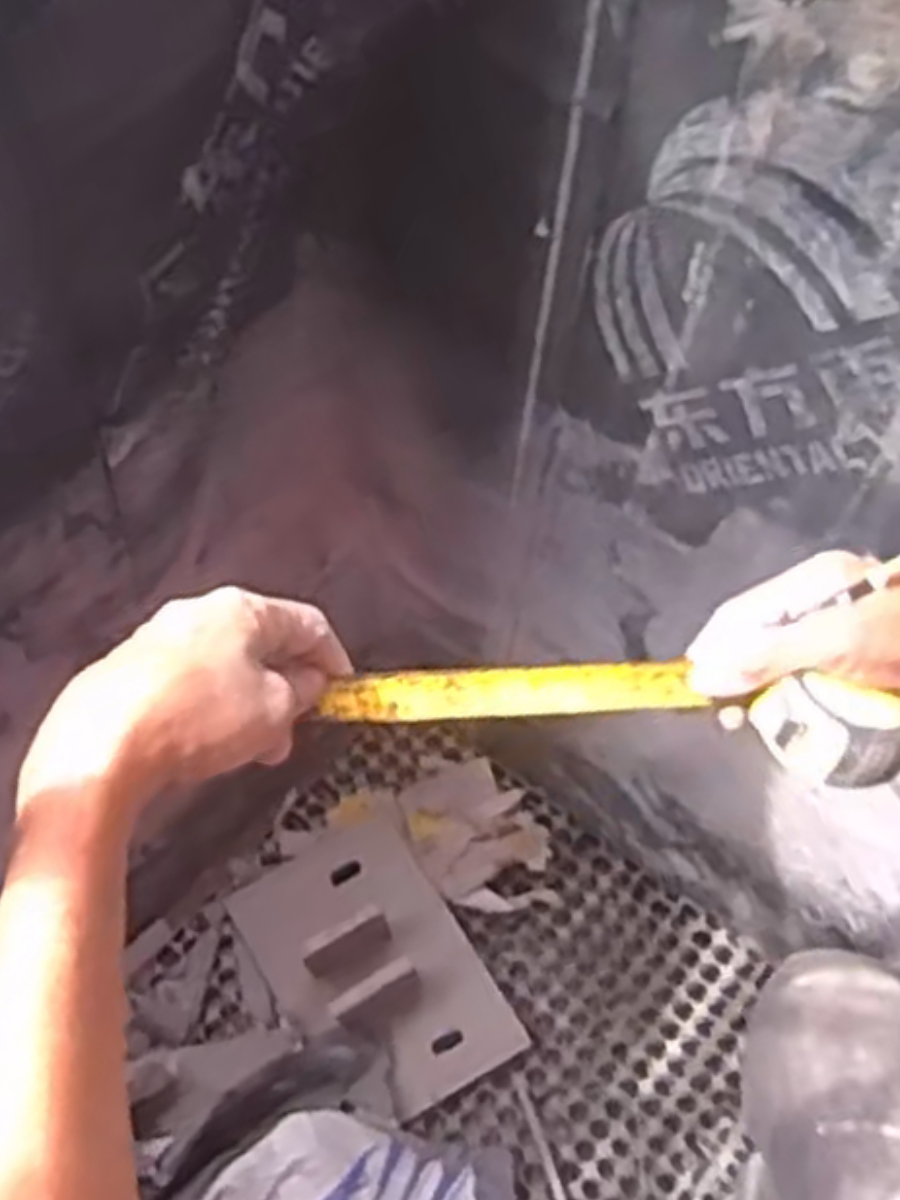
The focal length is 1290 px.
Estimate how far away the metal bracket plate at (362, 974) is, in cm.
116.1
